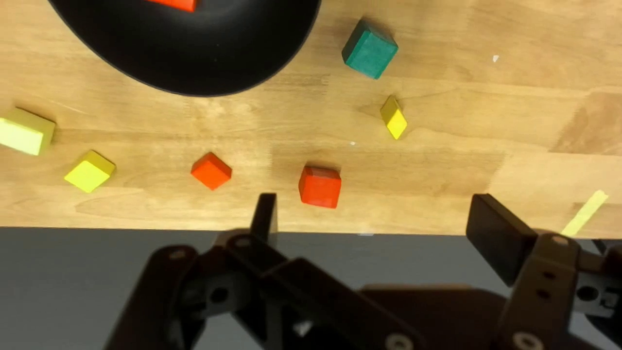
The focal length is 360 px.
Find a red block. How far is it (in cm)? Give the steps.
Location: (320, 188)
Edges: (316, 206), (323, 167)
Size in pixels = √((323 - 316)² + (206 - 167)²) = 40 px
Real size ≈ 4.5 cm
Distance from the camera = focal length × real size / size in pixels = 360 × 4.5 / 40 = 40.5 cm
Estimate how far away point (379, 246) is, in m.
1.085
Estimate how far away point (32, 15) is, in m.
0.280
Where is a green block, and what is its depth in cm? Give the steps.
Location: (371, 52)
Edges: (349, 37), (390, 61)
Size in pixels = √((390 - 349)² + (61 - 37)²) = 48 px
Real size ≈ 4.0 cm
Distance from the camera = focal length × real size / size in pixels = 360 × 4.0 / 48 = 30.0 cm
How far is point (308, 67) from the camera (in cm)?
32.4
